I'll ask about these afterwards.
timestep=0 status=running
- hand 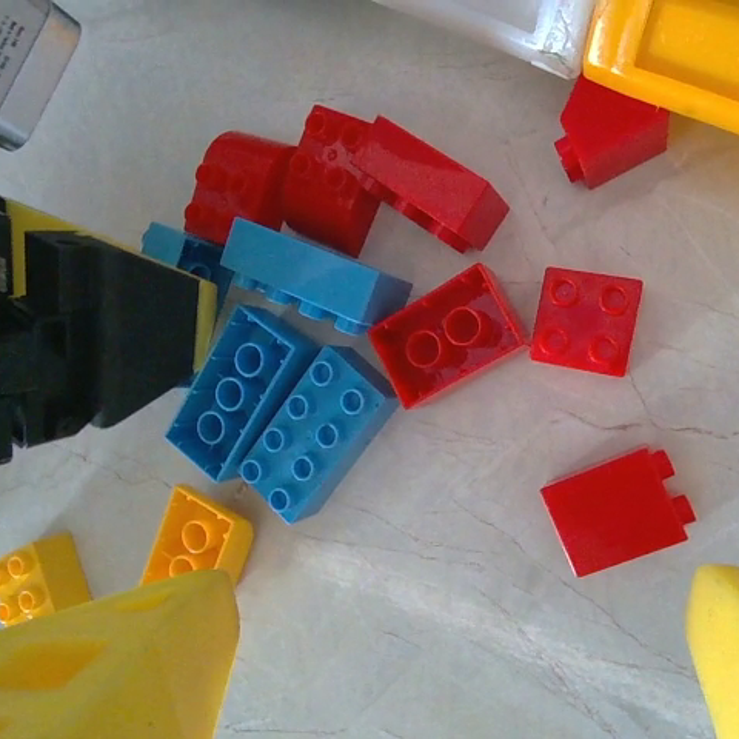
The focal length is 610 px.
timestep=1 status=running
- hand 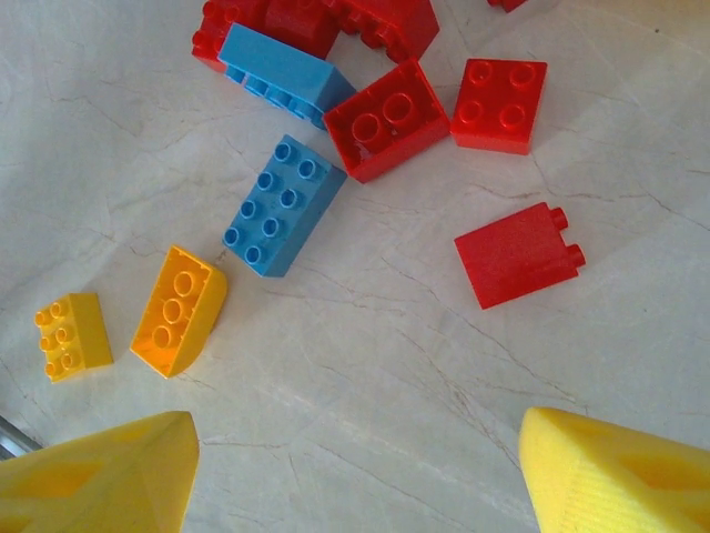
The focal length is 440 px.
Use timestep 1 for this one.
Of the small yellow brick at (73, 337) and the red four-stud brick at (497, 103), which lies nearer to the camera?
the red four-stud brick
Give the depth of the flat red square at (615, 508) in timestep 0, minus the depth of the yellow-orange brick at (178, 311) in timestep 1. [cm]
-3.7 cm
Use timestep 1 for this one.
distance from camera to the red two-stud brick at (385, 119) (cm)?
19.1 cm
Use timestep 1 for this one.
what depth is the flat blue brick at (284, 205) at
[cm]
20.2 cm
